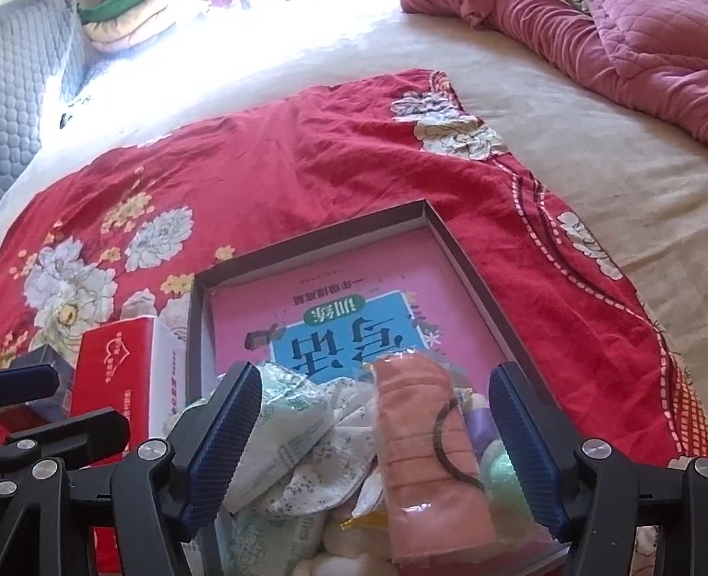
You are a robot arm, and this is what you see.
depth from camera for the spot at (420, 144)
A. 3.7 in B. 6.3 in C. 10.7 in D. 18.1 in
D
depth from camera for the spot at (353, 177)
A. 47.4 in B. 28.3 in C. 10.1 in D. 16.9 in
D
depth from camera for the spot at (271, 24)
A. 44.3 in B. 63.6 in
A
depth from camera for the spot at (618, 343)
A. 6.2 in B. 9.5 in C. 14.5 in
B
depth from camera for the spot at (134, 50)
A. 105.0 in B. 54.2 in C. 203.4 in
B
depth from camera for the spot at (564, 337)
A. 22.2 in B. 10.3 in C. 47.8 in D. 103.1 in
B
